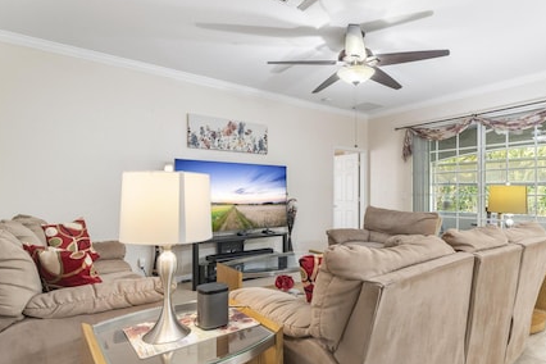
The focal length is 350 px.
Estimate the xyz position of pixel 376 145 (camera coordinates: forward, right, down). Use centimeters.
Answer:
(616, 190, -65)

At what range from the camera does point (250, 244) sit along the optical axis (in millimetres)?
5007

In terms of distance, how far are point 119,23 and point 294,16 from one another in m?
1.55

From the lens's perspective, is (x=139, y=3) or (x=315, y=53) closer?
(x=139, y=3)

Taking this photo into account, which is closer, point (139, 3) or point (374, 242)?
point (139, 3)

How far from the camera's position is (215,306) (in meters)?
1.39

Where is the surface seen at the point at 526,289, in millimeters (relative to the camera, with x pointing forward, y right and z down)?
(1824, 1473, 622)

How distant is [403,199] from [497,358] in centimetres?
406

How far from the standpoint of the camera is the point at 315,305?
48.2 inches

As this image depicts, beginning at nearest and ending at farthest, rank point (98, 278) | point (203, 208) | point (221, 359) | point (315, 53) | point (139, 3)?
point (221, 359) → point (203, 208) → point (98, 278) → point (139, 3) → point (315, 53)

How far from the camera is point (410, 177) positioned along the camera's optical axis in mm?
5519

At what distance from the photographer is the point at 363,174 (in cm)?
626

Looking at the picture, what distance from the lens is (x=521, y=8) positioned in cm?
265

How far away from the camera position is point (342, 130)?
601 centimetres

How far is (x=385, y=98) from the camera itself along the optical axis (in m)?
5.22

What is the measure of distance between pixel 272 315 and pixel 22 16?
3.38m

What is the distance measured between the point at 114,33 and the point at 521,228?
148 inches

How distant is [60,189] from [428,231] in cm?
401

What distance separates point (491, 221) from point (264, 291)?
13.4 ft

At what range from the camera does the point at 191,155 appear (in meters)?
4.60

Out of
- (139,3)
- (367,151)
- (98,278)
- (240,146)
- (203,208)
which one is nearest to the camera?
(203,208)

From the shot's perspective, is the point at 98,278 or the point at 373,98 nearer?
the point at 98,278

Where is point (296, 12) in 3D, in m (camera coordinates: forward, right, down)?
(2.94, 0.22, -1.39)
